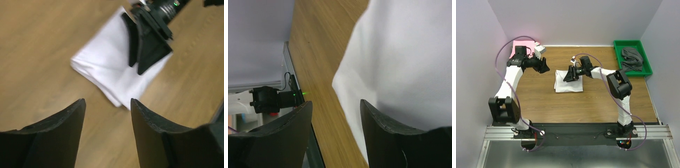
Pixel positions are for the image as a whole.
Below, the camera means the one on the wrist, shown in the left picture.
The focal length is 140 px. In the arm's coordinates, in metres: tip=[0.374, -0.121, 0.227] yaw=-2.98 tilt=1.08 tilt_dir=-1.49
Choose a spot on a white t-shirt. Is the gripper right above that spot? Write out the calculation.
White t-shirt: at (105, 70)
Where the gripper would land: (99, 106)
Offset right in the picture: about 0.013 m
Offset up in the picture: about 0.088 m
Picture right, in the arm's axes = (cos(yaw), sin(yaw)) = (cos(-2.98), sin(-2.98)) = (-0.987, -0.161)
Picture up, in the arm's axes = (-sin(yaw), cos(yaw)) = (0.161, -0.987)
Move = offset right * picture right + offset up * picture up = 0.013 * (-0.987, -0.161) + 0.088 * (0.161, -0.987) = (0.001, -0.089) m
Target = tip + move = (0.374, -0.121) + (0.001, -0.089) = (0.375, -0.210) m
Distance to move = sqrt(0.001^2 + (-0.089)^2) = 0.089 m
Lined up (within 0.02 m)? 0.089 >= 0.02, so no
